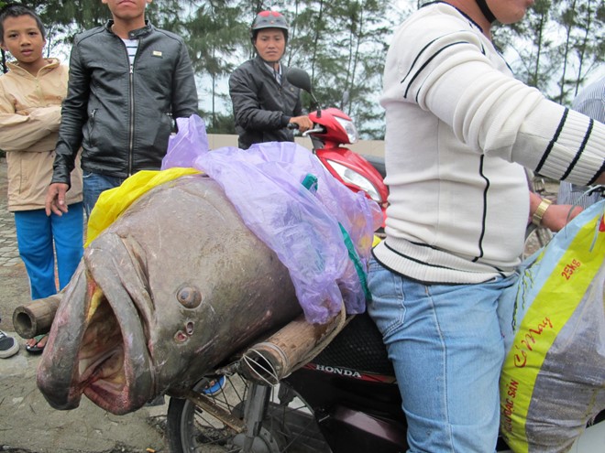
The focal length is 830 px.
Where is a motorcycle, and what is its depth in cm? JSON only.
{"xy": [339, 154], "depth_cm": 403.5}
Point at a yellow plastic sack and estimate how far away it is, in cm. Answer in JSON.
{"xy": [127, 197], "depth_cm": 172.1}
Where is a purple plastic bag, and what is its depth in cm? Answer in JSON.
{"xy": [292, 214], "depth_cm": 166.4}
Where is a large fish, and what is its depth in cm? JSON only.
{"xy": [162, 299], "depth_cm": 146.7}
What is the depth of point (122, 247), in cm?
150.0
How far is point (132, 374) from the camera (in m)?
1.443
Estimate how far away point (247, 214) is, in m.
1.619
